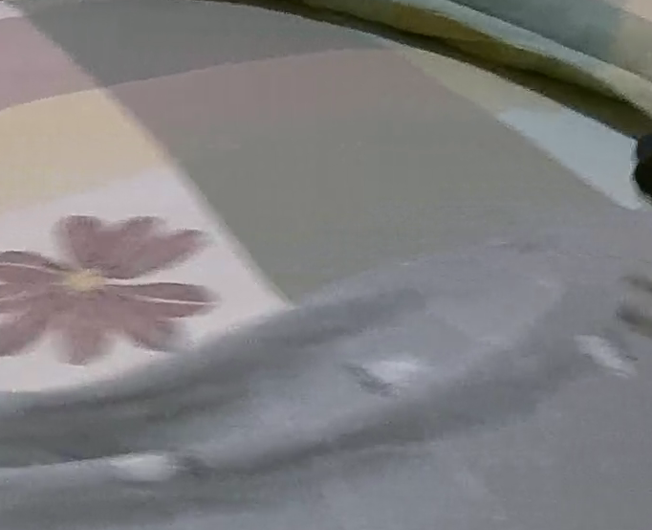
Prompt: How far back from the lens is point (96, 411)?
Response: 228 millimeters

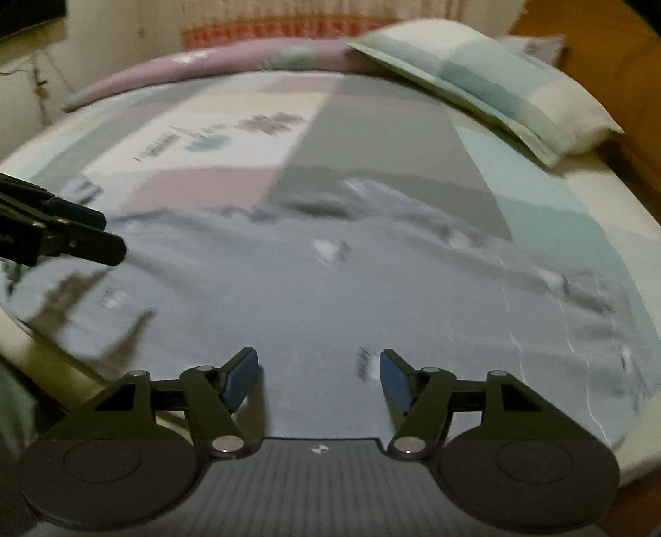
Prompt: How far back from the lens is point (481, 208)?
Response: 279 millimeters

